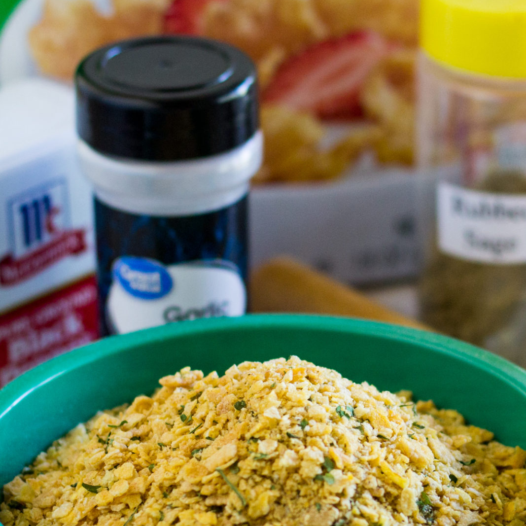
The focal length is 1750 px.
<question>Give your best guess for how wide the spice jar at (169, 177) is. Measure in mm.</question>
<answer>The spice jar at (169, 177): about 44 millimetres.</answer>
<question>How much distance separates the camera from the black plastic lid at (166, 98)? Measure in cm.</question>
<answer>It's about 43.8 centimetres away.</answer>
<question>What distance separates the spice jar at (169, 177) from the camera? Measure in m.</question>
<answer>0.449 metres.</answer>
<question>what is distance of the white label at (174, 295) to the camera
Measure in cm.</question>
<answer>46.9 centimetres from the camera.</answer>
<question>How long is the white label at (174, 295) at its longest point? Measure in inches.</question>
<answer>1.5 inches end to end.</answer>
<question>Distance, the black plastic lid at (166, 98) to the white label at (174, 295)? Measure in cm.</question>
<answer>Straight line: 5.8 centimetres.</answer>
